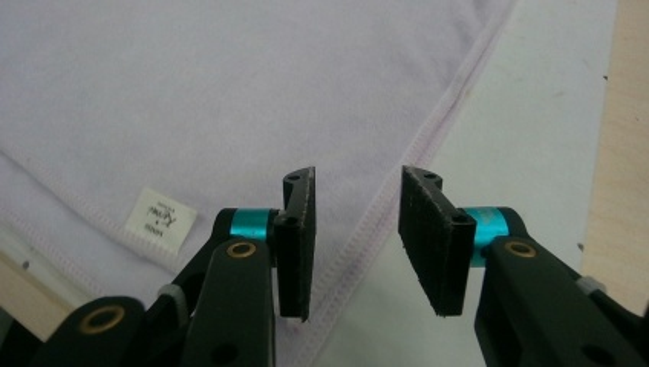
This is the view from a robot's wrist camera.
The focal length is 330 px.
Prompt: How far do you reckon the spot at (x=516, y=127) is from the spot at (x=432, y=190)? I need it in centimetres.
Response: 12.0 cm

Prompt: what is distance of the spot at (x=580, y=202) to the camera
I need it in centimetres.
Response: 15.0 cm

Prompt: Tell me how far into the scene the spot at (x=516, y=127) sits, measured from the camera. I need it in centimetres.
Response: 17.6 cm

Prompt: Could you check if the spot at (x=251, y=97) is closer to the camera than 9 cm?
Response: no

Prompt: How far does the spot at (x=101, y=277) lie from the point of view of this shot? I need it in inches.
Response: 5.2 in

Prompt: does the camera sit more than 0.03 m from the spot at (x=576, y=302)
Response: yes

